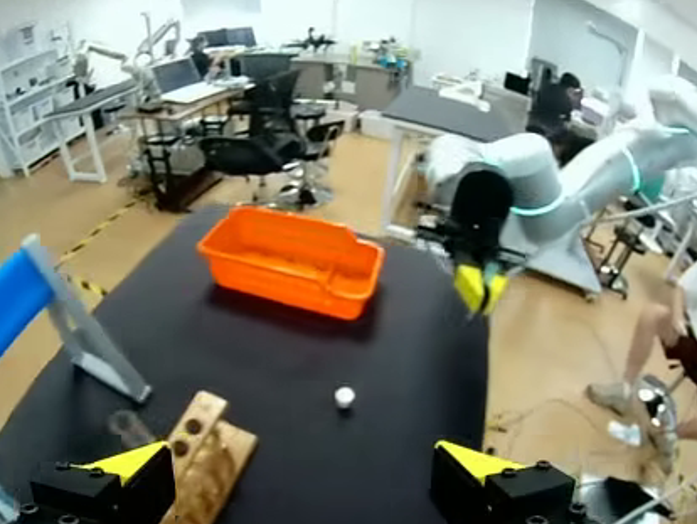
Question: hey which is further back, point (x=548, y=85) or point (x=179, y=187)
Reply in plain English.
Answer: Point (x=548, y=85) is the more distant one.

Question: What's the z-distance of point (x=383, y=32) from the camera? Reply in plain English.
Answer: The depth is 13.5 feet.

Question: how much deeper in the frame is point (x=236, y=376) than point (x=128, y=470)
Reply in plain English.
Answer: The gap is 1.3 feet.

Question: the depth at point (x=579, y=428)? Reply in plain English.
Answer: Point (x=579, y=428) sits about 4.1 feet away.

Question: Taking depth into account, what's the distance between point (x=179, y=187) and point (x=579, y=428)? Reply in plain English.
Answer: Close to 9.3 feet.

